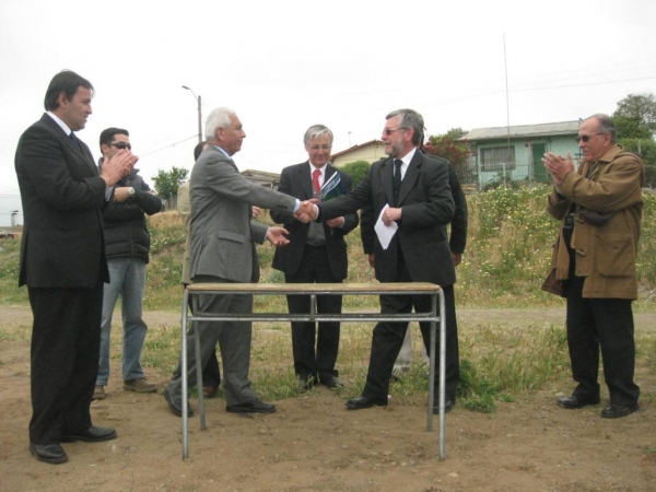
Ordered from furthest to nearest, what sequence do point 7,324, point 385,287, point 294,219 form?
1. point 7,324
2. point 294,219
3. point 385,287

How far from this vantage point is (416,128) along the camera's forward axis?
530 cm

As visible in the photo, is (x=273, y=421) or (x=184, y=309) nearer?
(x=184, y=309)

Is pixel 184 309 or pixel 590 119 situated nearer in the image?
pixel 184 309

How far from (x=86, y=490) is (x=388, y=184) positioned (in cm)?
284

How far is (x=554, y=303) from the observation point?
40.5 feet

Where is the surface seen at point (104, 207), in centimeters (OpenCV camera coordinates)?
(-142, -25, 473)

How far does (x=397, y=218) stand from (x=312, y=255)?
127 cm

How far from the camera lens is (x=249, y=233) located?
5293 millimetres

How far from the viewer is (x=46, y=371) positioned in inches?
166

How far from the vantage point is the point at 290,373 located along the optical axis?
6156 millimetres

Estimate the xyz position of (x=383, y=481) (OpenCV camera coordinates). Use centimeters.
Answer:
(28, 118, 374)

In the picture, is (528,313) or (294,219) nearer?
(294,219)

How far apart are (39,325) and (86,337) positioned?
0.40 metres

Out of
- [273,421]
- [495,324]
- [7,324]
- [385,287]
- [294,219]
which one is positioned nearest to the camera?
[385,287]

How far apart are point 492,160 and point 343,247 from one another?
110 feet

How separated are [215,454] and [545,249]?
13.2 metres

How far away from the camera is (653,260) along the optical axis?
48.0 feet

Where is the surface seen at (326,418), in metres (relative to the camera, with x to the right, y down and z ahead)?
(-0.01, 1.16, 5.02)

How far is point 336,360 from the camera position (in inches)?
254

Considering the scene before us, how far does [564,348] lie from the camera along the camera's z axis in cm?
683

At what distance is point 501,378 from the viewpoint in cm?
573

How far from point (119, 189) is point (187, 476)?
6.97 feet
